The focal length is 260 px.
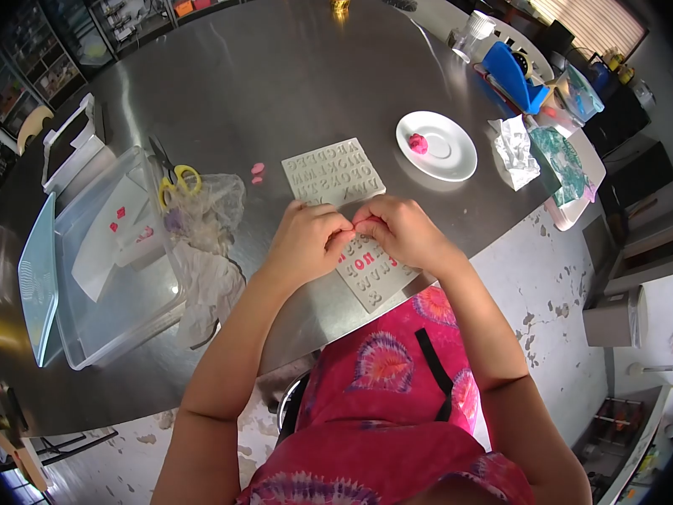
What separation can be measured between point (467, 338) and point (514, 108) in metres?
0.638

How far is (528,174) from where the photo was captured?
39.3 centimetres

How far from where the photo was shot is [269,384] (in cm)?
98.0

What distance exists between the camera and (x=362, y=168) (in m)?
0.374

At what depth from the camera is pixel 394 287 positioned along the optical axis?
0.332 meters

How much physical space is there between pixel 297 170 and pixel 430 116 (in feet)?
0.894

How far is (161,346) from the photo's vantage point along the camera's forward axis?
0.295m

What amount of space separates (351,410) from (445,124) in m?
0.505

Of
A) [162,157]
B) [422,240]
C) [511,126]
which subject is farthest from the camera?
[511,126]

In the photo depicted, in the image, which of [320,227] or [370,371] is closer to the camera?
[320,227]

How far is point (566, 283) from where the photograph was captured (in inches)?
48.61

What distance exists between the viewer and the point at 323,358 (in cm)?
45.3

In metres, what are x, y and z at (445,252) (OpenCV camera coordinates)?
(0.118, 0.000, 0.262)

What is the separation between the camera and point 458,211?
1.232 ft

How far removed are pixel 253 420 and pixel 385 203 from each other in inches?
44.30

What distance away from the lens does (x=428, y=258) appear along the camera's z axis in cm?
26.3

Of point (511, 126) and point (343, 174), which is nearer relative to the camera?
point (343, 174)

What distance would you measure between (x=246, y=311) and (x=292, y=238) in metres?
0.093

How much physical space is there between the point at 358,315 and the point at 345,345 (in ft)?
0.494

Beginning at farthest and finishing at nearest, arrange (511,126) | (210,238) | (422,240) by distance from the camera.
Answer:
(511,126)
(210,238)
(422,240)

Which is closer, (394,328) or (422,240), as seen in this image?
(422,240)

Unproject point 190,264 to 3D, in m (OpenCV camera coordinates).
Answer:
(-0.191, 0.016, 0.300)

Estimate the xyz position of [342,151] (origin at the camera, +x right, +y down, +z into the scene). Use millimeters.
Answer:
(9, -157, 381)
